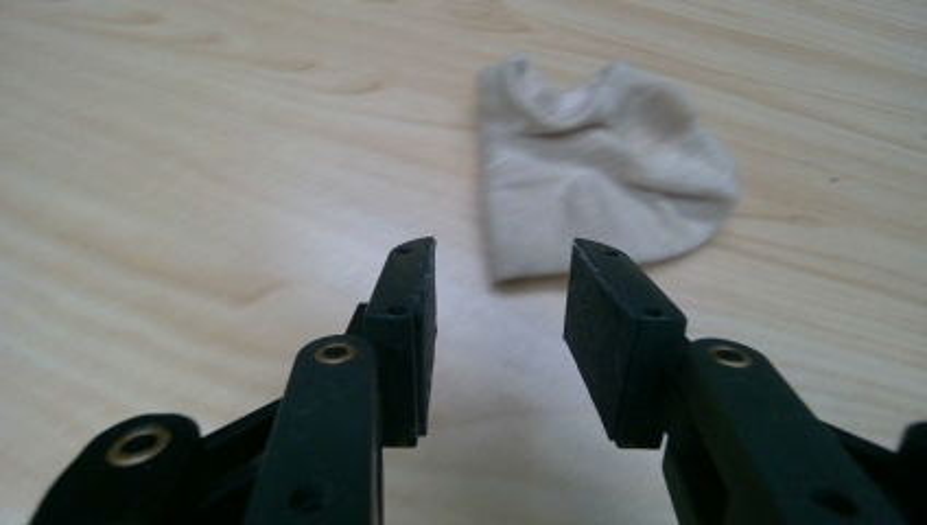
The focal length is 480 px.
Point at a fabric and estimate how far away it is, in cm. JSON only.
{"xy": [608, 171], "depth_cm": 16.4}
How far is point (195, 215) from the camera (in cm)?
16.9
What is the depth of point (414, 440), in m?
0.080
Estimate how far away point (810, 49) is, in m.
0.218
